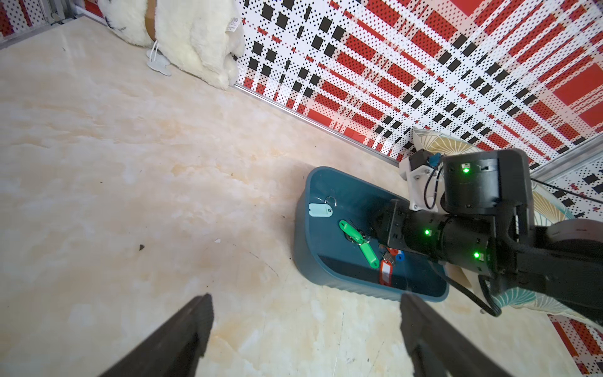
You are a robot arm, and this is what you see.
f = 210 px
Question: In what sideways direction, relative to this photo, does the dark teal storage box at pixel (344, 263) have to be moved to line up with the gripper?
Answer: left

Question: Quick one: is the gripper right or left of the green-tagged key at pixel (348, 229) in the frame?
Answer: left

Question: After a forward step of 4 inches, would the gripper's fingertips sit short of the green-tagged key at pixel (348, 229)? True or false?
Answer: true

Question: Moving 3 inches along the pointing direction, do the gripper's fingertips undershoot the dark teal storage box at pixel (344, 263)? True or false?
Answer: true

